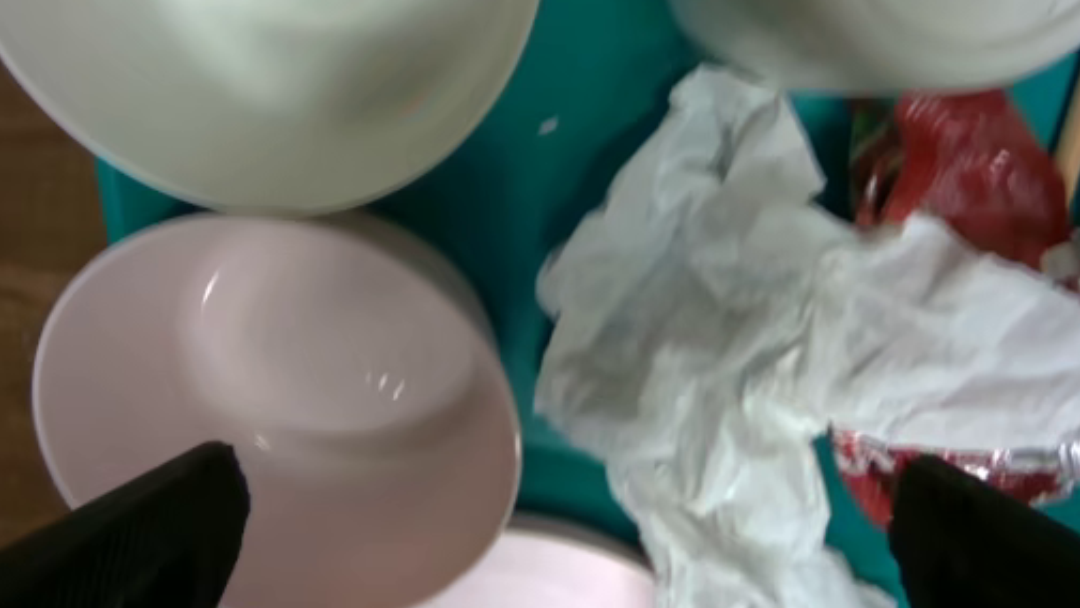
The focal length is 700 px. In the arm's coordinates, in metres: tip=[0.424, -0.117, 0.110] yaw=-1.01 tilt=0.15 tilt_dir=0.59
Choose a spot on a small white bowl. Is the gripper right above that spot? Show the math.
Small white bowl: pixel (253, 7)
Going straight down, the gripper lands at: (569, 263)
Error right in the image ≈ -0.084 m
Error up in the image ≈ 0.062 m
Image right, in the arm's axes = (cos(yaw), sin(yaw)) = (cos(-1.01), sin(-1.01)) = (0.532, -0.847)
Image up, in the arm's axes = (-sin(yaw), cos(yaw)) = (0.847, 0.532)
Move = error right · image right + error up · image up = -0.084 · (0.532, -0.847) + 0.062 · (0.847, 0.532) = (0.008, 0.104) m
New position = tip + move = (0.424, -0.117) + (0.008, 0.104) = (0.432, -0.013) m
Distance to move = √(0.008² + 0.104²) = 0.104 m
Lined up (within 0.02 m)? 0.104 ≥ 0.02, so no
